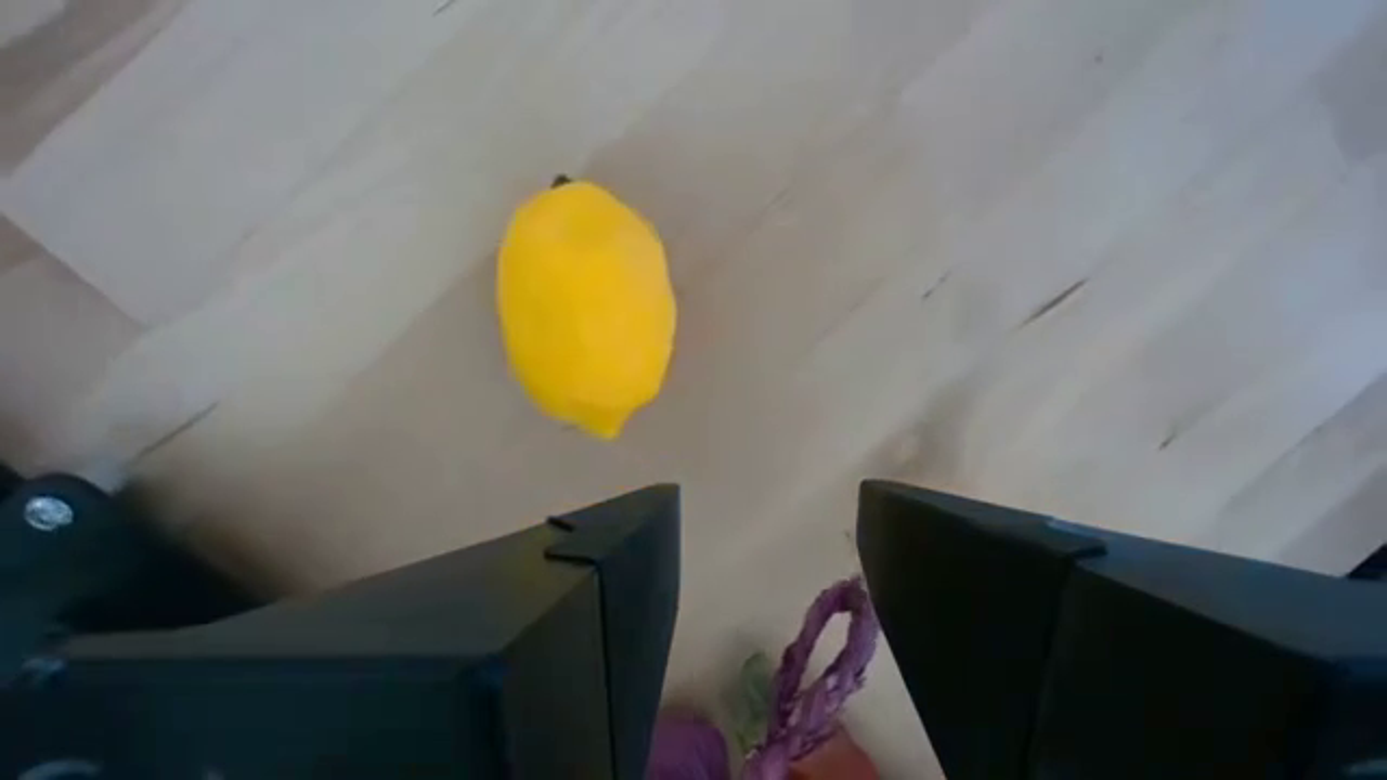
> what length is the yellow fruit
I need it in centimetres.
6.6
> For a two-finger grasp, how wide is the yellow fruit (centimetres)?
4.6
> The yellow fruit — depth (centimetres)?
17.8
